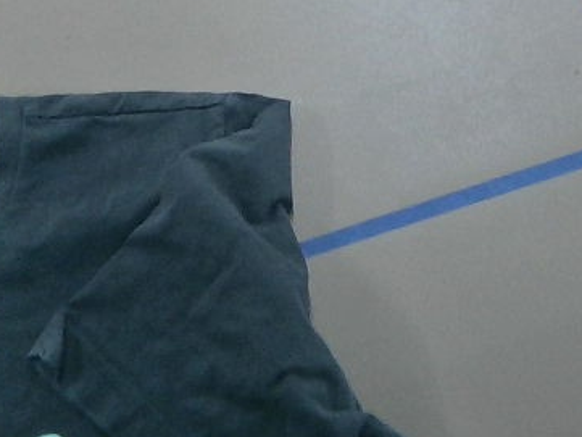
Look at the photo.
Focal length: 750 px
The spot at pixel (236, 171) has a depth from the camera of 16.0 inches.
The 3D distance between the spot at pixel (55, 200) and the spot at pixel (357, 410) comes to 8.4 inches.
Ranking the spot at pixel (415, 73) and the spot at pixel (357, 410) by depth, the farther comes out as the spot at pixel (415, 73).
